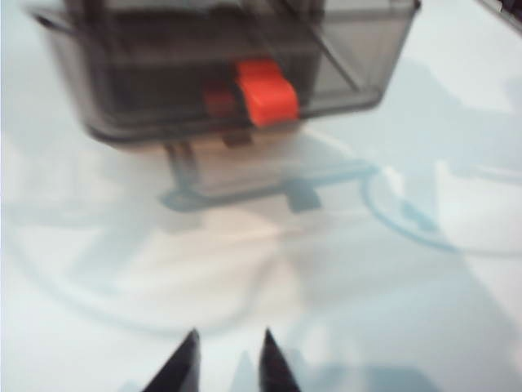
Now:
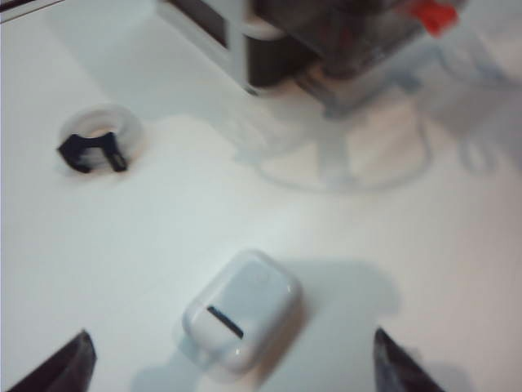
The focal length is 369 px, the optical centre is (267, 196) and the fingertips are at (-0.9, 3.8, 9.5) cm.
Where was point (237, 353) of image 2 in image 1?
out of view
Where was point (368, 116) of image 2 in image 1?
[209, 219]
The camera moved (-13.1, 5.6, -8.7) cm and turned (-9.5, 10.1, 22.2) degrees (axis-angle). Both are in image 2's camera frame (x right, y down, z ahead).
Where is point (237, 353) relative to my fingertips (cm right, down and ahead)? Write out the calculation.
Match in image 1: out of view, so can't triangulate
Depth ≈ 16.2 cm
Right of the camera = (x - centre x) * depth / focal length = (237 - 267) * 16.2 / 369 = -1.3 cm
Down from the camera = (y - centre y) * depth / focal length = (353 - 196) * 16.2 / 369 = 6.9 cm
Offset = (right, down, depth) - fingertips = (-1.3, 6.9, 16.2) - (-0.9, 3.8, 9.5) = (-0.4, 3.1, 6.7) cm
Would closing now pinch that exact spot? no
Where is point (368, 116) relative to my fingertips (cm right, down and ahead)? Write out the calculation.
Match in image 1: (209, 219)
Lens distortion: small
Corrected for the turn = (209, 219) rotated by (9.5, -10.1, -22.2) degrees = (143, 193)
Shift in x = 143 - 368 = -225 px
Pixels from centre = 143 - 267 = -124 px
Depth = (focal length * move right - pixels from centre * move ahead) / shift = (369 * (-13.1) - (-124) * (-8.7)) / (-225) = (-4833.9 - 1078.8) / (-225) = -5912.7 / (-225) = 26.3 cm
Right of the camera = (x - centre x) * depth / focal length = (368 - 267) * 26.3 / 369 = 7.2 cm
Down from the camera = (y - centre y) * depth / focal length = (116 - 196) * 26.3 / 369 = -5.7 cm
Offset = (right, down, depth) - fingertips = (7.2, -5.7, 26.3) - (-0.9, 3.8, 9.5) = (8.1, -9.5, 16.8) cm
Would closing now pinch that exact spot? no
